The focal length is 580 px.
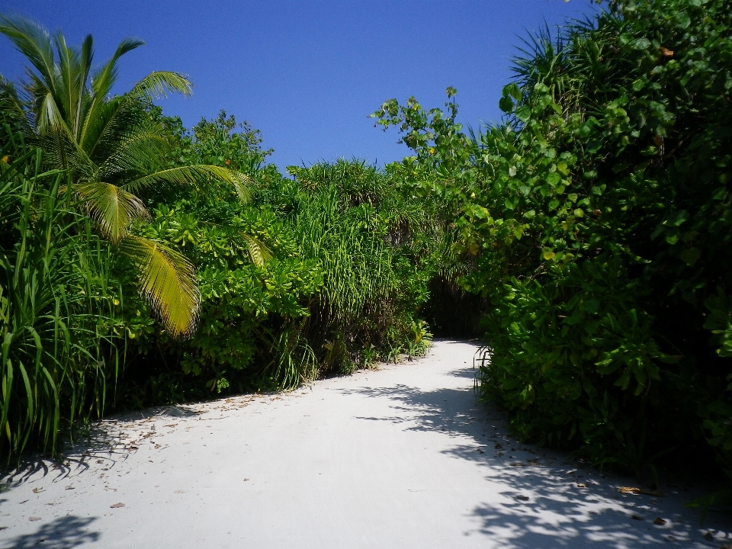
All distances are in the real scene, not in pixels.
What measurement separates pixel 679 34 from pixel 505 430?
13.9 ft

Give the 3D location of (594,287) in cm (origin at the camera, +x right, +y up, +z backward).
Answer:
(183, -10, -464)

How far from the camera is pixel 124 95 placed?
815 centimetres

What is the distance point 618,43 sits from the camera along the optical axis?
568 centimetres

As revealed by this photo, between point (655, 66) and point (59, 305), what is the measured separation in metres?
5.11

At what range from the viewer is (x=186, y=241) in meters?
7.40

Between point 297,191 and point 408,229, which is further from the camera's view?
point 408,229

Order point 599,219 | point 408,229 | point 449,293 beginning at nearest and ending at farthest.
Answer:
point 599,219, point 408,229, point 449,293

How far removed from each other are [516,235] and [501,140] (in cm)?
108

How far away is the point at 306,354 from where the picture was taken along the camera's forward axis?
31.7 feet

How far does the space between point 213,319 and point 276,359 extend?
1746mm

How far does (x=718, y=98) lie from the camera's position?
419 centimetres

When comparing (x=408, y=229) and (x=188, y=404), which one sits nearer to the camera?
(x=188, y=404)

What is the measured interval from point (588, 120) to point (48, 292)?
4.75 metres

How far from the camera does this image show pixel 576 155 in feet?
17.5

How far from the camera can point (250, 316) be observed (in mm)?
8086

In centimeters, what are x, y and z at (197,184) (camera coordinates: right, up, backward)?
(-241, 128, -826)

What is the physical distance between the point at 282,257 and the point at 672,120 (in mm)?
5544

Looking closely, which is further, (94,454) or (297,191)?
(297,191)

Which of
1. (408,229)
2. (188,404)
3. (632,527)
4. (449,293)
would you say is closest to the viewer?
(632,527)

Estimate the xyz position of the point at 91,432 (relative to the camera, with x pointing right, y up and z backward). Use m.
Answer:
(-2.98, -1.71, -6.28)

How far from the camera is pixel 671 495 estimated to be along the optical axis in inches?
178

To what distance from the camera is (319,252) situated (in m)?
9.53
